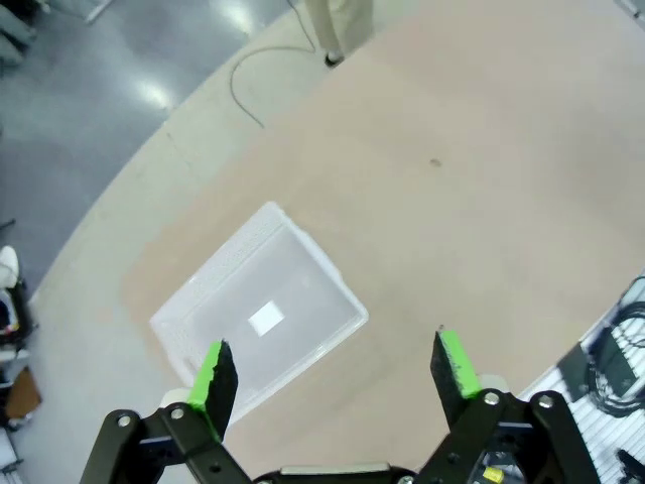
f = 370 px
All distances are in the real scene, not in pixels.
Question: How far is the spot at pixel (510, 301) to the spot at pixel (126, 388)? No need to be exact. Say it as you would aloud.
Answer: One thousand eight hundred seventy millimetres

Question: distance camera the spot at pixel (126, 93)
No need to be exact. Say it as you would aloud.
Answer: One thousand eight hundred thirty-three millimetres

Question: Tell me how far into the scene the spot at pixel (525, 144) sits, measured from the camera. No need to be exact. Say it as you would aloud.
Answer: Four hundred ninety-seven millimetres

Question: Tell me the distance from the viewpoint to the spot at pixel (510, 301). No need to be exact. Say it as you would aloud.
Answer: Four hundred eighty-eight millimetres

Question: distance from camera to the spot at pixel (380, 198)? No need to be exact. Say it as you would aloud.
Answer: Five hundred forty-nine millimetres

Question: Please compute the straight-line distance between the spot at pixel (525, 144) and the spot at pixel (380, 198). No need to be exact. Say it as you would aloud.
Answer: Two hundred fifty-one millimetres

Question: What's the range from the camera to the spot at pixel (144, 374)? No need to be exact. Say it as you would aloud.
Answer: One thousand six hundred nineteen millimetres

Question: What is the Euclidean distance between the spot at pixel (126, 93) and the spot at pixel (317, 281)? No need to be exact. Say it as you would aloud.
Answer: One thousand nine hundred seventy-four millimetres

